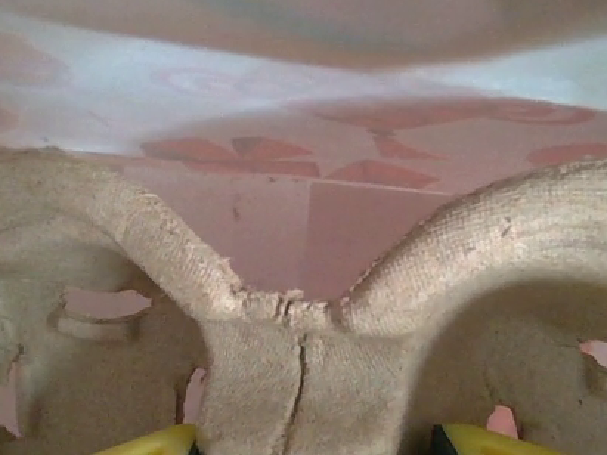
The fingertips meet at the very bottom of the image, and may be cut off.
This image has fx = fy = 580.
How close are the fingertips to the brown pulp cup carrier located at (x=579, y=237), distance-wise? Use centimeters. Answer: 5.1 centimeters
